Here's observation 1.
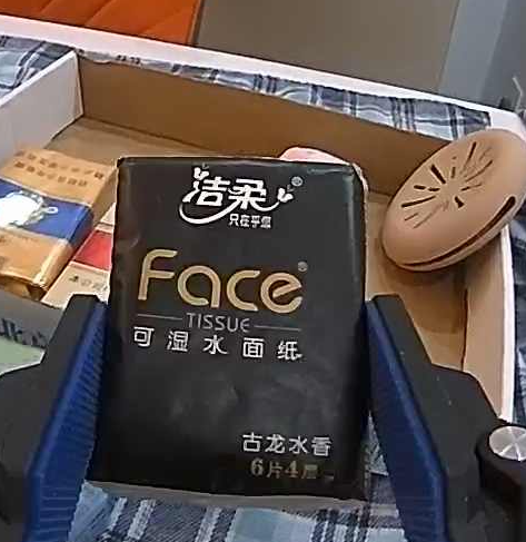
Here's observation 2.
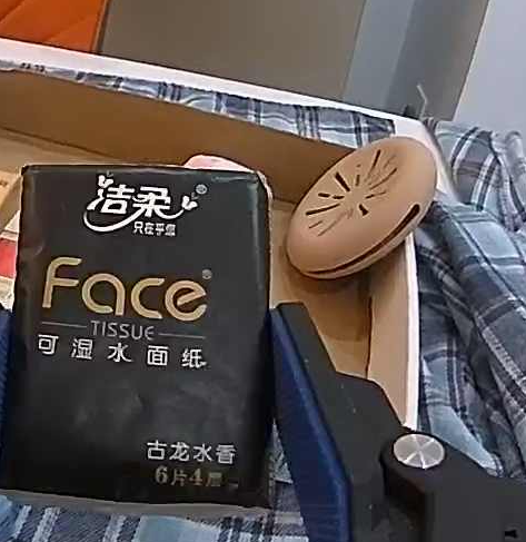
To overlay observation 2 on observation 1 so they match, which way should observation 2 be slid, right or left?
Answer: right
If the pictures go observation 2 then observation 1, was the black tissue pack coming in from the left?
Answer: yes
